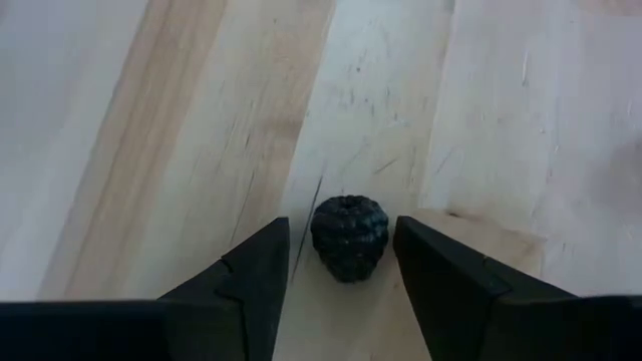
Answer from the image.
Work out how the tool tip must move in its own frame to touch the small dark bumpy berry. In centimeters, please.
0.2 to the left, 1.0 up, 1.4 back
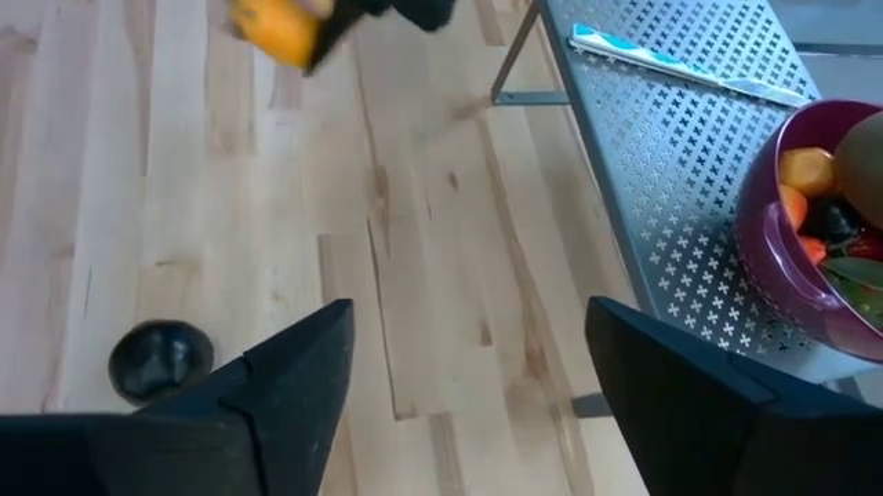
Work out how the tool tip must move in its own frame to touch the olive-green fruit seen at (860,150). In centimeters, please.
20.0 to the right, 2.2 up, 13.0 forward
